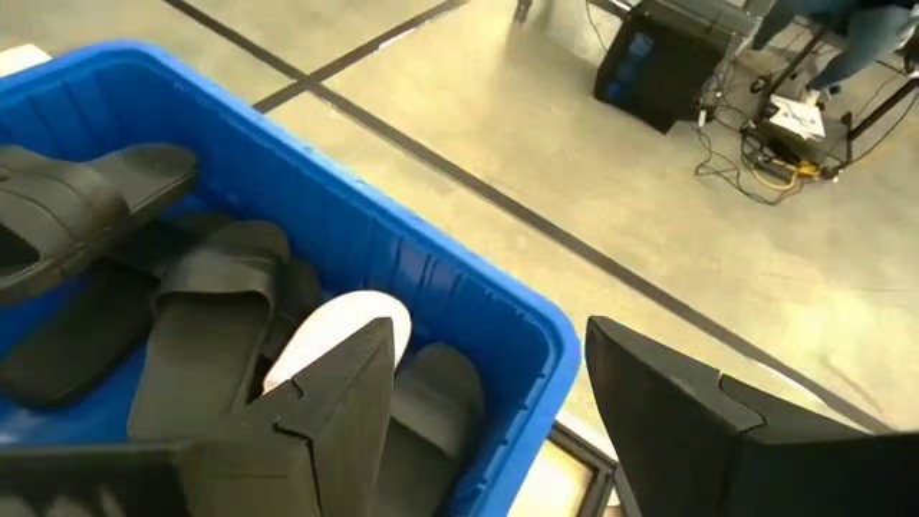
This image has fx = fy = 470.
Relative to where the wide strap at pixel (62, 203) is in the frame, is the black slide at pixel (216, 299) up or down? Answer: down
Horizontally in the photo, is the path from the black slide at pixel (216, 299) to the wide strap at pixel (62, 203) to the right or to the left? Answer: left
